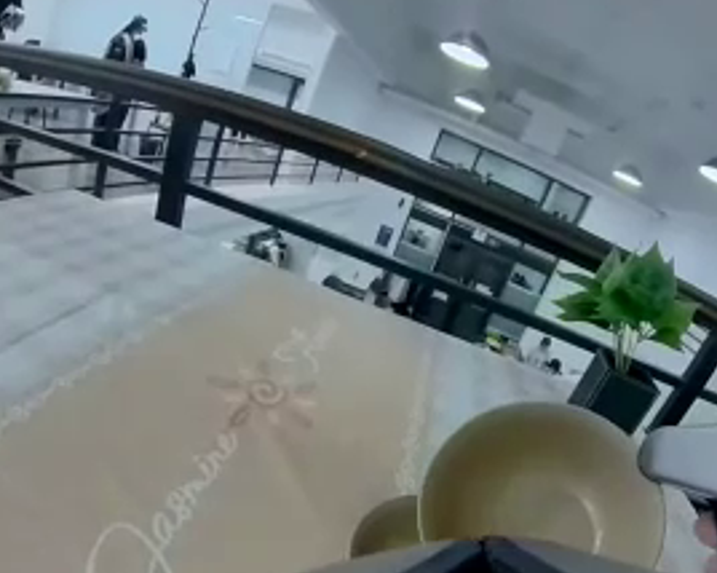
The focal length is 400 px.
Input: Find the depth of the spot at x=686, y=378. [centimetres] Digits only.
Output: 78.3
Input: Of the spot at x=699, y=480 and the spot at x=300, y=520, which one is farther from the camera?
Output: spot at x=300, y=520
Input: What's the camera depth reading for the spot at x=659, y=293? [centimetres] Digits only.
Output: 38.0
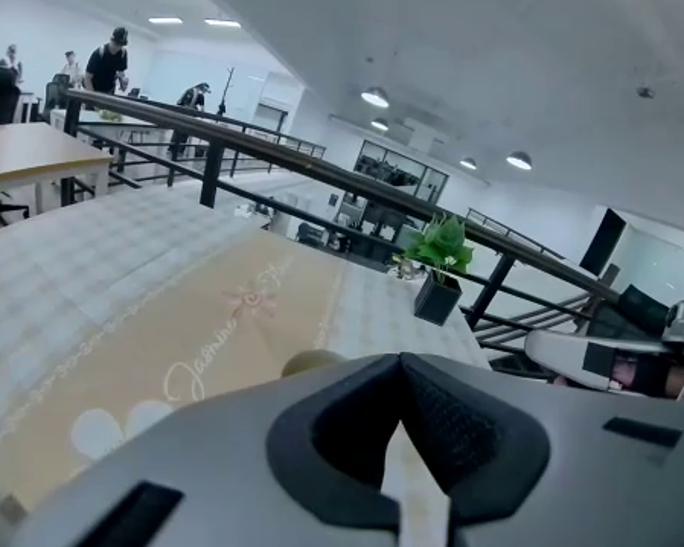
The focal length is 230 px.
Input: Find the depth of the spot at x=221, y=252. [centimetres] Digits only.
Output: 58.2
Input: Of the spot at x=459, y=246 and the spot at x=306, y=261, which one is farther from the camera?
Output: spot at x=306, y=261
Input: What's the camera depth reading for the spot at x=514, y=401? [centimetres] Digits only.
Output: 5.6
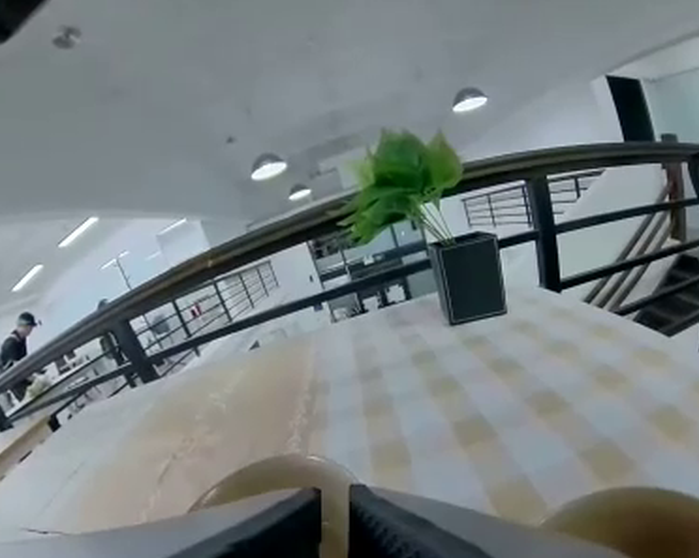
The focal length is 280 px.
Input: Find the depth of the spot at x=203, y=258. [centimetres] Digits only.
Output: 76.8
Input: Of the spot at x=173, y=155 and the spot at x=265, y=406, which one is farther from the camera?
Output: spot at x=173, y=155
Input: What's the camera depth reading for the spot at x=267, y=376? [centimetres] Digits only.
Output: 42.4
